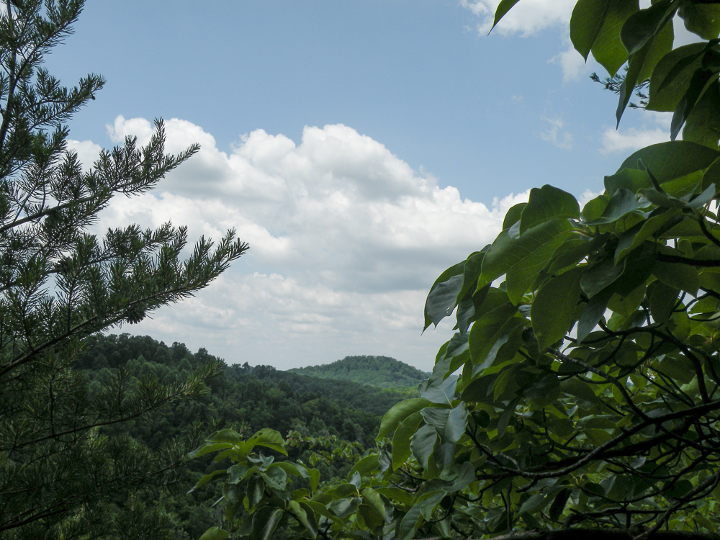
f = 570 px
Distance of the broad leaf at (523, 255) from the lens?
60.4 cm
